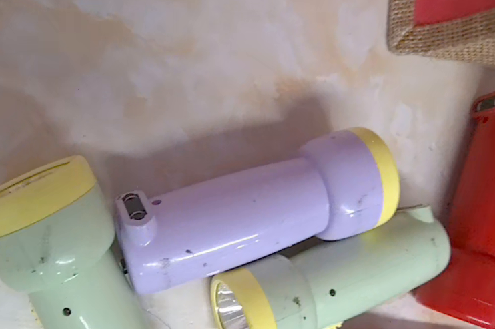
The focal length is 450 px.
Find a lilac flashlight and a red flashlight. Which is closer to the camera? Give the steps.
Lilac flashlight: at (197, 231), depth ≈ 17.4 cm
Red flashlight: at (473, 289), depth ≈ 23.0 cm
Depths: 17.4 < 23.0
Answer: lilac flashlight
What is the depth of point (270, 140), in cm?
21.8
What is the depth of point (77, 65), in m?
0.182
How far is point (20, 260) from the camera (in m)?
0.145
